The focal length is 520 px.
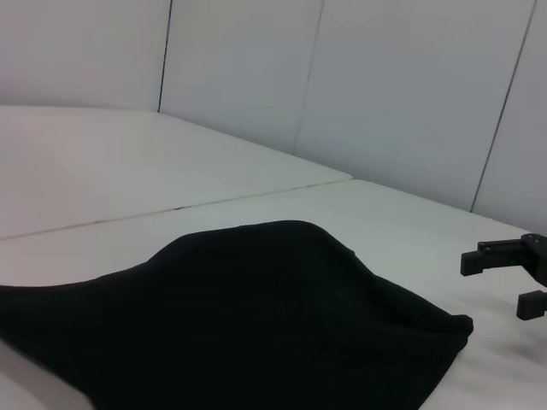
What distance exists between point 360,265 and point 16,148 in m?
0.53

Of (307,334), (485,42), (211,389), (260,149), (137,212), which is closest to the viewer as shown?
(211,389)

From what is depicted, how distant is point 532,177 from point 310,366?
0.66m

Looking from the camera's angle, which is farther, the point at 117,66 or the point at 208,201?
the point at 117,66

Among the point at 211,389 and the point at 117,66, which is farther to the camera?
the point at 117,66

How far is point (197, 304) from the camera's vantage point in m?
0.40

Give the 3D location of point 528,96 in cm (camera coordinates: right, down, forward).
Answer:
(41.5, -17.7, 83.6)

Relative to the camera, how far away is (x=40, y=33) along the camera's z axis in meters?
1.03

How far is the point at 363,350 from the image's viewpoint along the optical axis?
1.242ft

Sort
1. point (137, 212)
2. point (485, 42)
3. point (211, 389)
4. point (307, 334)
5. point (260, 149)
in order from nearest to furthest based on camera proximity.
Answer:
point (211, 389) < point (307, 334) < point (137, 212) < point (485, 42) < point (260, 149)

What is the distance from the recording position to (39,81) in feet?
3.48

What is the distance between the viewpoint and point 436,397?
34.2 cm

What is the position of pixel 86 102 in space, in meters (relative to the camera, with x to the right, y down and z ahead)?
(-0.393, -0.230, 1.142)

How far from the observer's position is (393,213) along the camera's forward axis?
2.579ft

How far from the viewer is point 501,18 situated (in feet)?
2.74

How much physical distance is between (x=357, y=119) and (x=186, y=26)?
1.523 ft

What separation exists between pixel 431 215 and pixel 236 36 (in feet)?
1.91

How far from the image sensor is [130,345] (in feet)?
1.10

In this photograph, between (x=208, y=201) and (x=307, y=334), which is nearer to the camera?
(x=307, y=334)

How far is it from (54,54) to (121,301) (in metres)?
0.84

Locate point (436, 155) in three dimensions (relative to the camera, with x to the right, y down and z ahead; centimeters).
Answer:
(30.0, -9.5, 93.2)

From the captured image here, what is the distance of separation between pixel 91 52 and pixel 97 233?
2.392 ft

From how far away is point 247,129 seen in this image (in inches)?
45.13
